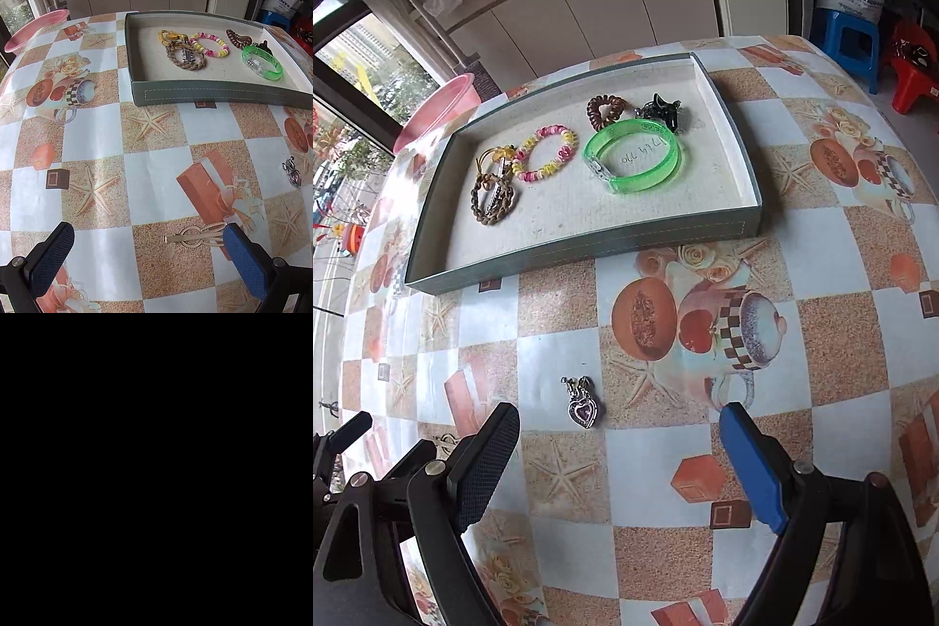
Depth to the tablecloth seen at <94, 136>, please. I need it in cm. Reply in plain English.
The distance from the camera to the tablecloth seen at <94, 136> comes out to 17.4 cm.
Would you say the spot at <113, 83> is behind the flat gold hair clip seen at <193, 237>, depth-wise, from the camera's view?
yes
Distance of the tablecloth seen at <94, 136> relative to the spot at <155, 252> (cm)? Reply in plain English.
The segment joining the spot at <155, 252> and the tablecloth seen at <94, 136> has a length of 12.5 cm.
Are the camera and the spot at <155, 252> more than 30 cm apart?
no
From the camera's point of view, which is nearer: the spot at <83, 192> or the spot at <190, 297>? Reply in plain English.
Of the spot at <83, 192> and the spot at <190, 297>, the camera is closer to the spot at <190, 297>.
